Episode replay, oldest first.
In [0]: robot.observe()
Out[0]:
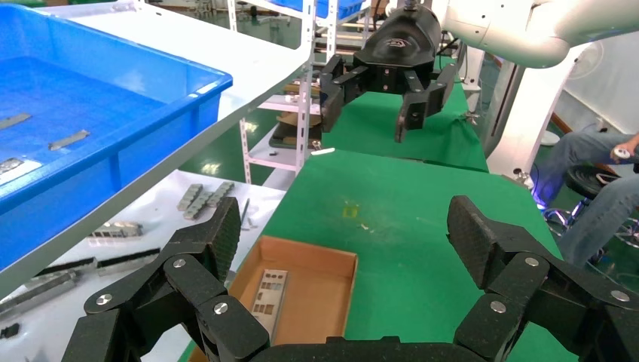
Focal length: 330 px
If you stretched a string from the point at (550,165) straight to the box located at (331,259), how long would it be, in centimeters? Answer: approximately 196 cm
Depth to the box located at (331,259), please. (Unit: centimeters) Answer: approximately 58 cm
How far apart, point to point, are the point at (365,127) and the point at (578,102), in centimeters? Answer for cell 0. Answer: approximately 273 cm
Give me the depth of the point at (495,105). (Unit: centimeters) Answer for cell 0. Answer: approximately 185 cm
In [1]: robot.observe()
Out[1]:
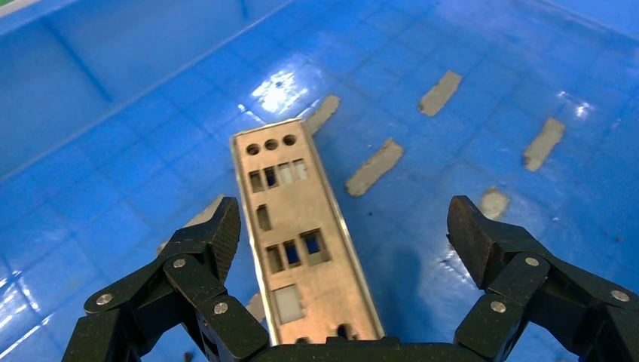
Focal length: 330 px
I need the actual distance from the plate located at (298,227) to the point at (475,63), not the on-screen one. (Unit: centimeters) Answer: approximately 19 cm
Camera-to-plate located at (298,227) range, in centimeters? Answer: approximately 16 cm
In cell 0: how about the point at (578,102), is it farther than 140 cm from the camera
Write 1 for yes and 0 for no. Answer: 1
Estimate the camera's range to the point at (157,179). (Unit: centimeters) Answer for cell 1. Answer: approximately 20 cm
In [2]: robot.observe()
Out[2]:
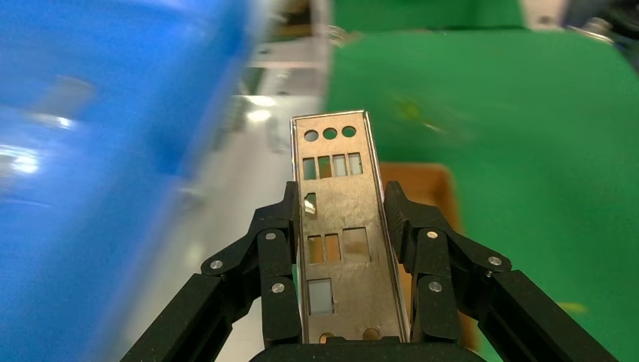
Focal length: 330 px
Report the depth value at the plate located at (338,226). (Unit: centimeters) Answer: approximately 16 cm
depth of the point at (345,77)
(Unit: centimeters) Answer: approximately 69 cm
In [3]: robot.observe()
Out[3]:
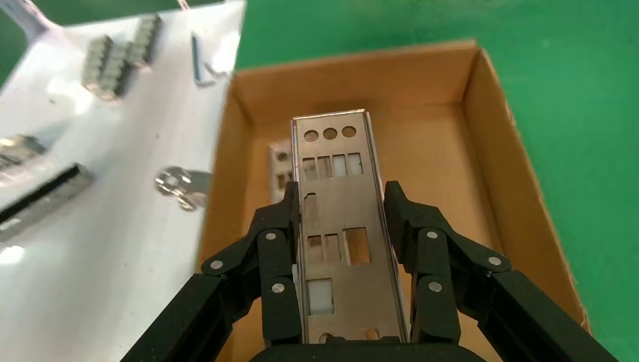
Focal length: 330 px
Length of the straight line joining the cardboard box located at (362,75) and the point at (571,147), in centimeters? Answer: approximately 16 cm
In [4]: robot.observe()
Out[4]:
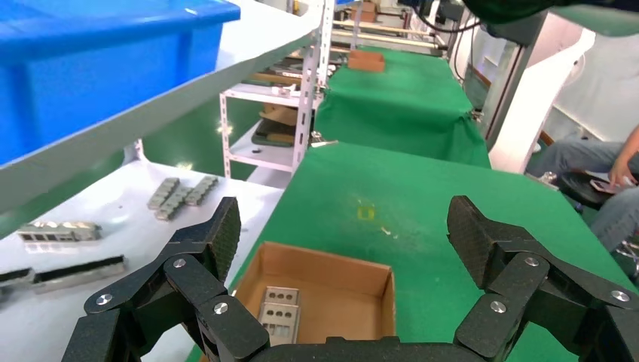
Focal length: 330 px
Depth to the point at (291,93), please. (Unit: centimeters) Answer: approximately 150 cm
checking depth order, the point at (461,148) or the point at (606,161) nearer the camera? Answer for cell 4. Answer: the point at (461,148)
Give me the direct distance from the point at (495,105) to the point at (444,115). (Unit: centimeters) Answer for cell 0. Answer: approximately 74 cm
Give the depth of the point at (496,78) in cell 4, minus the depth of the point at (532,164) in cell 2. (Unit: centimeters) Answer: 123 cm
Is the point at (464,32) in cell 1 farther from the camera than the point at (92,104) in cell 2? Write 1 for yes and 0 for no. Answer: 1
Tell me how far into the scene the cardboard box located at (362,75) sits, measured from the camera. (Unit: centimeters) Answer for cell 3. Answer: approximately 25 cm
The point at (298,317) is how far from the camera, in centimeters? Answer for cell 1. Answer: approximately 14 cm
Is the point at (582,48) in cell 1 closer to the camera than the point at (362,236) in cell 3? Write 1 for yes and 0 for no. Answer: 0
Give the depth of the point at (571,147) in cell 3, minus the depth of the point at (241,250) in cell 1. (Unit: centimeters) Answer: 6 cm
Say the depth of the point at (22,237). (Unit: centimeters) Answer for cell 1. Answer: approximately 18 cm
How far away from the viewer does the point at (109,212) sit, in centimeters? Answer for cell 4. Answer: approximately 70 cm
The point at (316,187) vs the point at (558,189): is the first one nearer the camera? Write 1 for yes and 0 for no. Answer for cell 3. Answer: 1
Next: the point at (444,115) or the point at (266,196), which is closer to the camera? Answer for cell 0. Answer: the point at (266,196)
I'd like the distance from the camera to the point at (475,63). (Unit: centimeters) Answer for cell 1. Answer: approximately 24 cm
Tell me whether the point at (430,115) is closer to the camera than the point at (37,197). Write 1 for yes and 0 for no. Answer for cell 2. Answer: 0
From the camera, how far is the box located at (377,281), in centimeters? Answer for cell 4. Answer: approximately 44 cm
